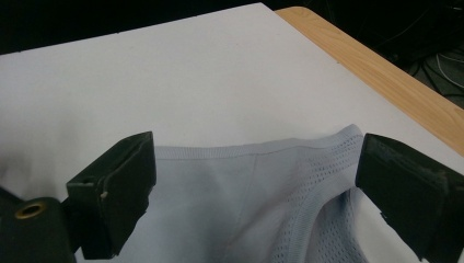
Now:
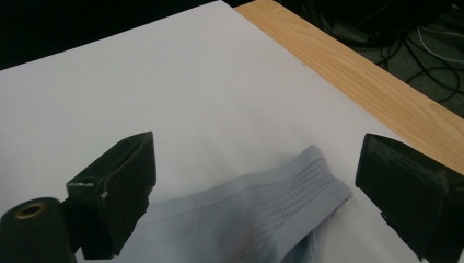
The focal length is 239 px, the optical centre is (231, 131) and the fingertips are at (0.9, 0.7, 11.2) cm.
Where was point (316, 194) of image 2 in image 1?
[356, 161]
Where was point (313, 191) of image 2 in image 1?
[353, 158]
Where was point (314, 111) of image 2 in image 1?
[348, 101]
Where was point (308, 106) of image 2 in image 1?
[342, 97]
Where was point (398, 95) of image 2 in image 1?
[424, 99]
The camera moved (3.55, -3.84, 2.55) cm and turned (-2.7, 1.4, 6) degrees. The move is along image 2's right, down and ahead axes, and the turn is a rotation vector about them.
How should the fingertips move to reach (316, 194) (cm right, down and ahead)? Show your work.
Match in image 1: (356, 161)
Lens distortion: small
Without the rotation = (356, 161) rotated by (2.7, -1.4, -6) degrees = (350, 137)
Disparity in y = 137 − 194 = -57 px
Pixels from centre = 137 − 131 = 6 px
Depth = (focal length × move down − pixels from centre × move ahead) / disparity = (239 × (-3.84) − 6 × 2.55) / (-57) = (-917.76 − 15.3) / (-57) = -933.06 / (-57) = 16.4 cm
Right of the camera = (x − centre x) × depth / focal length = (316 − 231) × 16.4 / 239 = 5.8 cm
Down from the camera = (y − centre y) × depth / focal length = (194 − 131) × 16.4 / 239 = 4.3 cm
Offset = (right, down, depth) − fingertips = (5.8, 4.3, 16.4) − (0.9, 0.7, 11.2) = (4.9, 3.6, 5.2) cm
Between the fingers? no
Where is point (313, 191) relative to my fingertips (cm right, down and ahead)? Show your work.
Match in image 1: (353, 158)
Lens distortion: small
Without the rotation = (353, 158) rotated by (2.7, -1.4, -6) degrees = (347, 134)
Disparity in y = 134 − 191 = -57 px
Pixels from centre = 134 − 131 = 3 px
Depth = (focal length × move down − pixels from centre × move ahead) / disparity = (239 × (-3.84) − 3 × 2.55) / (-57) = (-917.76 − 7.65) / (-57) = -925.41 / (-57) = 16.2 cm
Right of the camera = (x − centre x) × depth / focal length = (313 − 231) × 16.2 / 239 = 5.6 cm
Down from the camera = (y − centre y) × depth / focal length = (191 − 131) × 16.2 / 239 = 4.1 cm
Offset = (right, down, depth) − fingertips = (5.6, 4.1, 16.2) − (0.9, 0.7, 11.2) = (4.7, 3.4, 5.0) cm
Between the fingers? no
